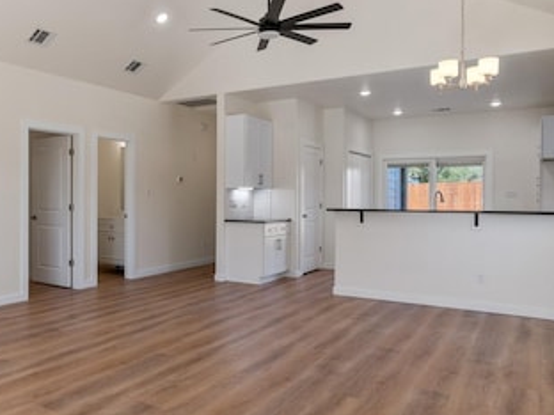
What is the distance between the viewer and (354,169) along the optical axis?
9423mm

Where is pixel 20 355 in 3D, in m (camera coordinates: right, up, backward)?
(-2.00, -1.16, -3.75)

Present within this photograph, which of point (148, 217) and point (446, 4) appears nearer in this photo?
point (446, 4)

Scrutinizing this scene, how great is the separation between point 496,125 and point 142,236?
20.0 ft

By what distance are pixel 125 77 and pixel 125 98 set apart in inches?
18.3

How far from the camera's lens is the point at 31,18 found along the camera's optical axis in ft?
16.2

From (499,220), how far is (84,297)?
4781 mm

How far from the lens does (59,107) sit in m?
6.15

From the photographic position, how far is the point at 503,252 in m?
6.12

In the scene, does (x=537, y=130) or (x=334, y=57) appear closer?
(x=334, y=57)

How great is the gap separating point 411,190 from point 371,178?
2.37 ft

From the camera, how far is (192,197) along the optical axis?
8.84 meters

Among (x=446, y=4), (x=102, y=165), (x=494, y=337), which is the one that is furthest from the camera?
(x=102, y=165)

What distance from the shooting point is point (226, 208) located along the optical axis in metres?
7.62

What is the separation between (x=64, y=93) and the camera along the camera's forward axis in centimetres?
621

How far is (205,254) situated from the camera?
928 cm

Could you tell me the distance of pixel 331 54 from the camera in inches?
262

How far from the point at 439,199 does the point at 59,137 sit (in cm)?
667

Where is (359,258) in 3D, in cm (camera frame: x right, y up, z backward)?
(94, -62, -673)

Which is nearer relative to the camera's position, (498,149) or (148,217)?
(148,217)

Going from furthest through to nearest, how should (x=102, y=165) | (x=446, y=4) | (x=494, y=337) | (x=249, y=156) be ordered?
(x=102, y=165)
(x=249, y=156)
(x=446, y=4)
(x=494, y=337)

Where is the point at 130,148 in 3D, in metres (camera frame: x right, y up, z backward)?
(-2.17, 0.88, -7.35)

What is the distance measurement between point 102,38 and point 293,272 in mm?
4439
